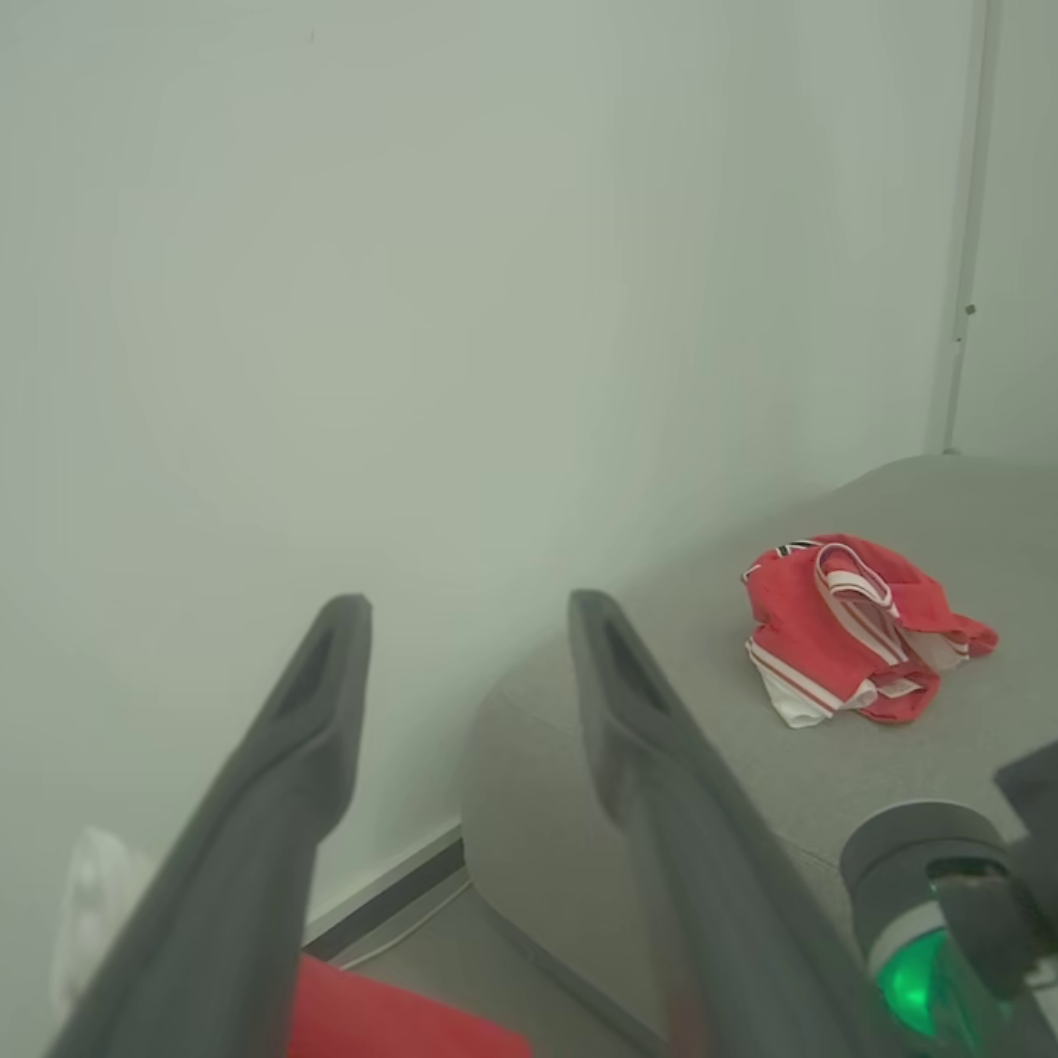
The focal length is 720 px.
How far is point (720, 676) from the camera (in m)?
0.617
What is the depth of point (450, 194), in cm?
67.8
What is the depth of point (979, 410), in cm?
164.8
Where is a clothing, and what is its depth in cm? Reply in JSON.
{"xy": [863, 634], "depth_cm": 55.0}
